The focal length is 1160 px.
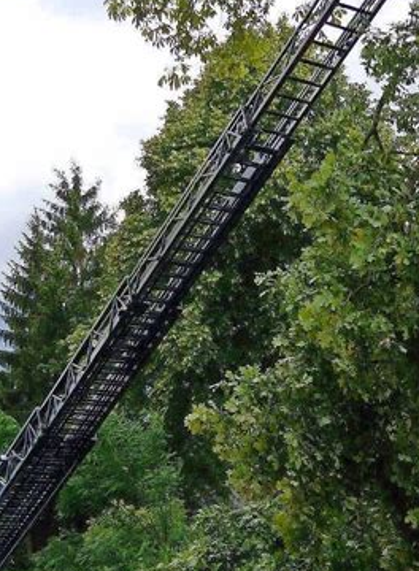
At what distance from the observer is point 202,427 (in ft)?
24.2

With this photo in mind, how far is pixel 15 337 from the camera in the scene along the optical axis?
39.2 m

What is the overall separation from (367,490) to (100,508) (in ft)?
53.9

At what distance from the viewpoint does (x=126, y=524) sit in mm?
19164

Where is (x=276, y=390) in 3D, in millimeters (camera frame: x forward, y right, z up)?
(6947, 405, -633)

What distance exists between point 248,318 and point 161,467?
4.09 meters

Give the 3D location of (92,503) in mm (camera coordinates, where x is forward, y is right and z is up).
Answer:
(22768, -2288, -4280)

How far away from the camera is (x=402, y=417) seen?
270 inches

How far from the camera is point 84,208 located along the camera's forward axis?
42199mm

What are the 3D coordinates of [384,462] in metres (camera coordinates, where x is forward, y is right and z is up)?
(6.97, 1.06, -1.06)

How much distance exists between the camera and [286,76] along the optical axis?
40.1ft

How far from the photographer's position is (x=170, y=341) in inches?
908

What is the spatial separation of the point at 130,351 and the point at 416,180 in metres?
7.60

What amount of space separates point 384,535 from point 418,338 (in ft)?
3.82

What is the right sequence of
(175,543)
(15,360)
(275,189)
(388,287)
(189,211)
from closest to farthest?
(388,287) < (189,211) < (175,543) < (275,189) < (15,360)

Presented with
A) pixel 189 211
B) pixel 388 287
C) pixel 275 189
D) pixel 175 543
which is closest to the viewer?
pixel 388 287

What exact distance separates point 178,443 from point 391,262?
64.1ft

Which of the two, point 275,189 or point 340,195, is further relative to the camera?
point 275,189

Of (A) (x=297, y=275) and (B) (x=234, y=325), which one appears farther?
(B) (x=234, y=325)

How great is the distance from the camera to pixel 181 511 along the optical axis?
20.3 m

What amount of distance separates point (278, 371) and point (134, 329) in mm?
8146

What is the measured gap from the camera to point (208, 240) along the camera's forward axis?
1416 cm

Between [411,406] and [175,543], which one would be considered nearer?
[411,406]
